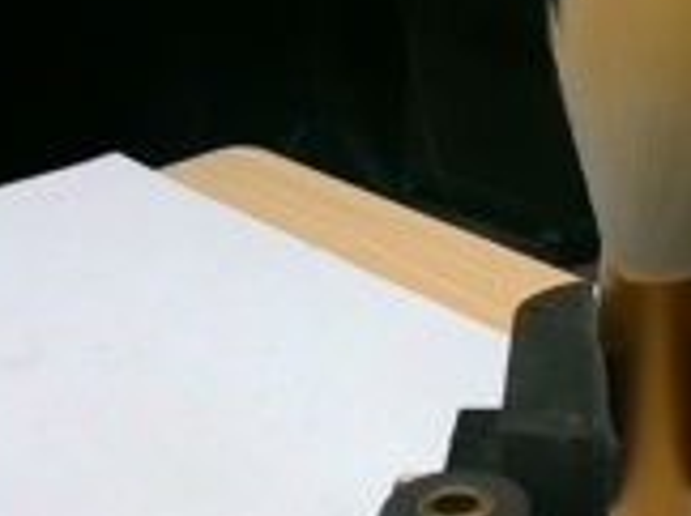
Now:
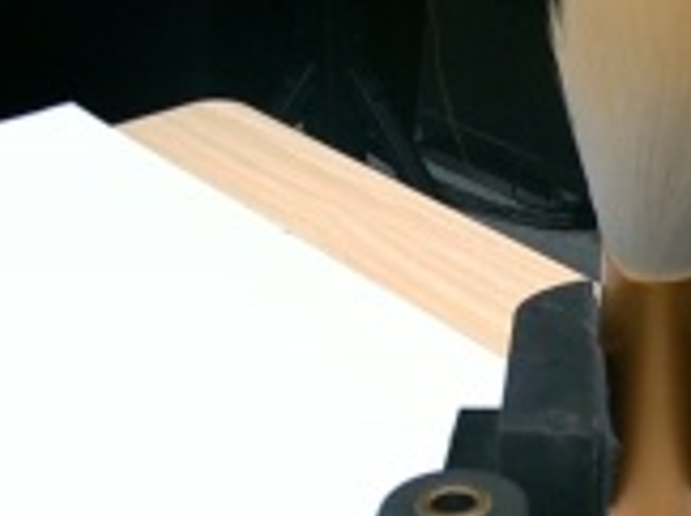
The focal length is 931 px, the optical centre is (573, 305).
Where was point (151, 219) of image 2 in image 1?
[201, 242]
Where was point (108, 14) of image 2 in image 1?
[114, 85]
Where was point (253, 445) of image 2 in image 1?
[311, 406]
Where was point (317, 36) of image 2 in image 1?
[308, 96]
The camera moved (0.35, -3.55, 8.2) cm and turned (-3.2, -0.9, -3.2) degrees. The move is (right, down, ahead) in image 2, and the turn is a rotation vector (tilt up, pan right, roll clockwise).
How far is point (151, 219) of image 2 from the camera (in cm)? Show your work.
Match in image 1: (201, 242)
Lens distortion: small
Without the rotation = (201, 242) rotated by (3.2, 0.9, 3.2) degrees = (221, 170)
Disparity in x = 221 - 151 = 70 px
Pixels from centre = 221 - 573 = -352 px
Depth = (focal length · move right - pixels from centre · move ahead) / disparity = (931 · 0.35 - (-352) · 8.2) / 70 = (325.85 - (-2886.4)) / 70 = 3212.25 / 70 = 45.9 cm
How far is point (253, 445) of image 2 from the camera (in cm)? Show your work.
Match in image 1: (311, 406)
Lens distortion: small
Without the rotation = (311, 406) rotated by (3.2, 0.9, 3.2) degrees = (324, 339)
Disparity in y = 339 - 445 = -106 px
Pixels from centre = 339 - 305 = 34 px
Depth = (focal length · move down - pixels from centre · move ahead) / disparity = (931 · (-3.55) - 34 · 8.2) / (-106) = (-3305.05 - 278.8) / (-106) = -3583.85 / (-106) = 33.8 cm
